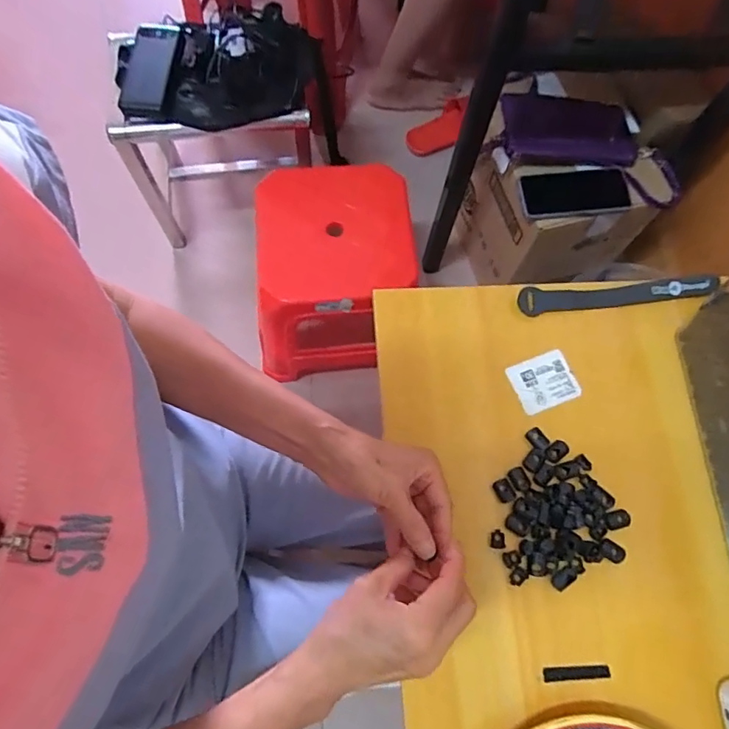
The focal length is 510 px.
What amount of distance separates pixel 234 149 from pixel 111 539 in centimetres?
100.8

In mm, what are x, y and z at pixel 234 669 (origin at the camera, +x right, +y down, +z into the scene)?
(-113, 266, 428)

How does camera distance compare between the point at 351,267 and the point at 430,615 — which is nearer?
the point at 430,615

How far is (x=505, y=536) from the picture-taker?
42.6cm

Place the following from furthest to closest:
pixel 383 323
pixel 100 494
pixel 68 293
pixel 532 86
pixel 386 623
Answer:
pixel 532 86 → pixel 383 323 → pixel 386 623 → pixel 100 494 → pixel 68 293

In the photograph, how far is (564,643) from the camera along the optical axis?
0.40 metres

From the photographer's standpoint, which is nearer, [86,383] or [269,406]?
[86,383]

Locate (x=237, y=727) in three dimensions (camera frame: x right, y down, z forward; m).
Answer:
(-0.080, 0.231, 0.309)

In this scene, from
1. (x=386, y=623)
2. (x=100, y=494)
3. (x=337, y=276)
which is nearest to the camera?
(x=100, y=494)

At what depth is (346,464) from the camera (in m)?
0.38

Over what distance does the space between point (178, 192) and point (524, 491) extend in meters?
0.95

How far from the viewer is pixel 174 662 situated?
384mm

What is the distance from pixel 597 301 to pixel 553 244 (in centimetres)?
47.6

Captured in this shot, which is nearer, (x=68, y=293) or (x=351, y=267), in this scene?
(x=68, y=293)

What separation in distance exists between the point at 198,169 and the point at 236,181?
0.08 metres

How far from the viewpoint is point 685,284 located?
0.51 m

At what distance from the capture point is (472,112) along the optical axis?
1.19 m

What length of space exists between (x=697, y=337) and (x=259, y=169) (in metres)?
0.88

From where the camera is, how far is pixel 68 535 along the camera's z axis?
24.8 cm

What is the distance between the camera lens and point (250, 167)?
1.10 metres

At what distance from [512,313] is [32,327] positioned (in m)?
0.41

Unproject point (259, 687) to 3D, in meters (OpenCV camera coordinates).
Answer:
(-0.068, 0.210, 0.319)

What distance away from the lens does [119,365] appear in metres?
0.25
